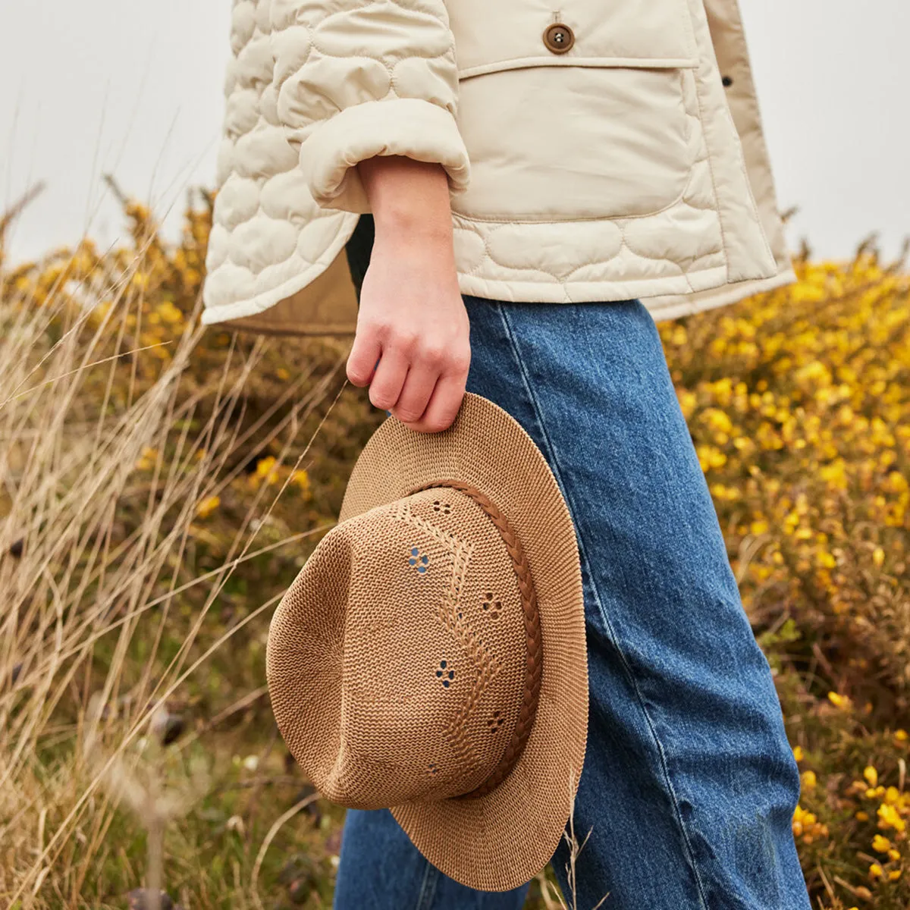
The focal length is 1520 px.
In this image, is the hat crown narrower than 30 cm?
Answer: yes
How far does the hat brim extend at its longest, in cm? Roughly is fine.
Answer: approximately 31 cm
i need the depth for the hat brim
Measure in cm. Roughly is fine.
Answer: approximately 94 cm
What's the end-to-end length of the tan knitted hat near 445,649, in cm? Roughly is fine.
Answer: approximately 31 cm
